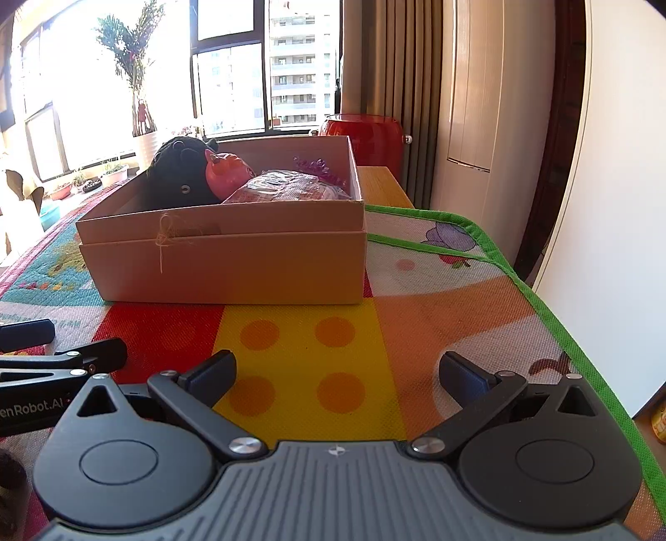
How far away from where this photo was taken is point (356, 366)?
0.497 ft

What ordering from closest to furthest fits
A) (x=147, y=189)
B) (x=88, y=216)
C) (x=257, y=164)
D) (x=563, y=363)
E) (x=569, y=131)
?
(x=563, y=363), (x=88, y=216), (x=147, y=189), (x=257, y=164), (x=569, y=131)

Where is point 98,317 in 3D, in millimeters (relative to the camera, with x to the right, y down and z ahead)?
(-172, 26, 174)

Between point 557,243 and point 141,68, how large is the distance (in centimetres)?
301.2

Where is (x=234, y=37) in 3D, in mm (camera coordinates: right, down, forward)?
(-868, -2077, 1917)

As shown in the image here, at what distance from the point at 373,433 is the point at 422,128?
3.207 ft

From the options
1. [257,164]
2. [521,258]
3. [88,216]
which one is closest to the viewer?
[88,216]

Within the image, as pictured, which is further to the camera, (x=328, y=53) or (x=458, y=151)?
(x=328, y=53)

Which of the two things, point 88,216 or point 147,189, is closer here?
point 88,216

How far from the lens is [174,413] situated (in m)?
0.064

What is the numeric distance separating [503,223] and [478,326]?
2.640ft

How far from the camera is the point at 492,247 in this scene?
0.230 meters

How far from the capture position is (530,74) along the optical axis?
0.551 m

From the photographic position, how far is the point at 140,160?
2157 mm

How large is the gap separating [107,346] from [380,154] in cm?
81.6

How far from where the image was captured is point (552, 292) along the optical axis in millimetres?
609

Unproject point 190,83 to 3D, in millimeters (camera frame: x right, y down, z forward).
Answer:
(-1312, -1782, 2133)

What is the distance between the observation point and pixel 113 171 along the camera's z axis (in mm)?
2283

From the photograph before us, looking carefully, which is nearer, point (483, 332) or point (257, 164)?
point (483, 332)

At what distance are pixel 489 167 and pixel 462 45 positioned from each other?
34.9cm

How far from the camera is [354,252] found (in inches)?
6.52

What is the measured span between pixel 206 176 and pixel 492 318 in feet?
0.742

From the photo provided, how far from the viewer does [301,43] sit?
2060mm
